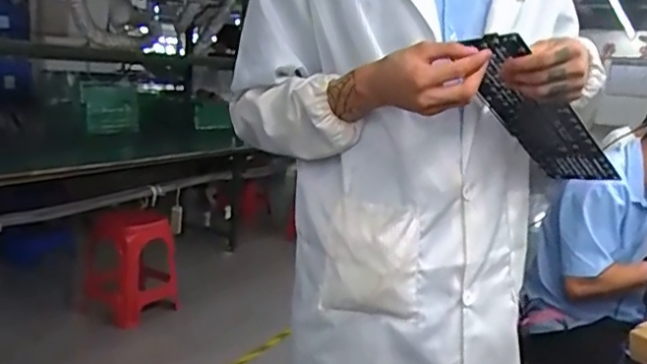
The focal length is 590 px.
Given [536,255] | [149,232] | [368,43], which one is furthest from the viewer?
[149,232]

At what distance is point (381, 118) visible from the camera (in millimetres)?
799

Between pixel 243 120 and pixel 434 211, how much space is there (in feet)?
0.999

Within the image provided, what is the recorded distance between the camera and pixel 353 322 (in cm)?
81.1

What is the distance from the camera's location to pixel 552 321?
1545 mm

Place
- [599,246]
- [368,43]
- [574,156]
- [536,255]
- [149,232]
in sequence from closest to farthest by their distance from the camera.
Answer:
1. [368,43]
2. [574,156]
3. [599,246]
4. [536,255]
5. [149,232]

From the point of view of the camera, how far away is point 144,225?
2629 mm

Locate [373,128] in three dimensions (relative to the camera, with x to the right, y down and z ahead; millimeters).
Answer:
(67, -72, 803)

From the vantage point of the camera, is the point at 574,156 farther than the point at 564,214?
No

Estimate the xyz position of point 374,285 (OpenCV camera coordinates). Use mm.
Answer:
(66, 136, 779)

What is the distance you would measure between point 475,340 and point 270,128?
0.415 metres

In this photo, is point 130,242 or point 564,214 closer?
point 564,214

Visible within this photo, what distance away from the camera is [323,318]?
0.831 meters

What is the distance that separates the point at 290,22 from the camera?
751 millimetres

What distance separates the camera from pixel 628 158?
146.8cm

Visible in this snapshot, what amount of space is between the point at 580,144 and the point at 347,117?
33.8 cm

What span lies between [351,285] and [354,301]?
0.077 ft

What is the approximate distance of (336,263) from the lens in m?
0.790

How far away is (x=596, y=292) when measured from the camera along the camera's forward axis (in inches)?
55.78

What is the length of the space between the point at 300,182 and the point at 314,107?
0.574ft

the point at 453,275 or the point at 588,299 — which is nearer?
the point at 453,275

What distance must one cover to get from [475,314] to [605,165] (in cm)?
29.4

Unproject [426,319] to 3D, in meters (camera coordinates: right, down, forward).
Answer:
(0.137, 0.183, 0.792)
